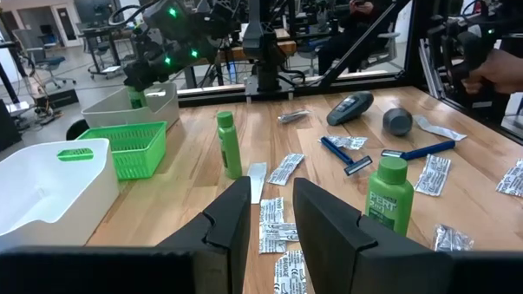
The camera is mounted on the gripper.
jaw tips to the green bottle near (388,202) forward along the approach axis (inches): 4.6
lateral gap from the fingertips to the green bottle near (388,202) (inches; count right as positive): +4.4
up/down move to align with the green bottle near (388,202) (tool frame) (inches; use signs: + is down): +2.9
